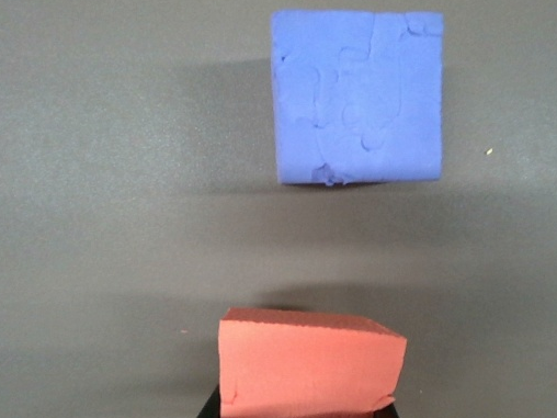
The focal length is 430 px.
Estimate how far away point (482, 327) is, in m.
0.24
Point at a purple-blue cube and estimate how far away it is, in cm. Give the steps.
Location: (355, 95)
Edge pixels: (273, 98), (441, 98)
Span in pixels = 441 − 273 = 168 px
Real span ≈ 6.2 cm
Depth = focal length × real span / span in pixels = 430 × 6.2 / 168 = 15.9 cm
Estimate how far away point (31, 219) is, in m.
0.20
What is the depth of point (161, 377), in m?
0.22
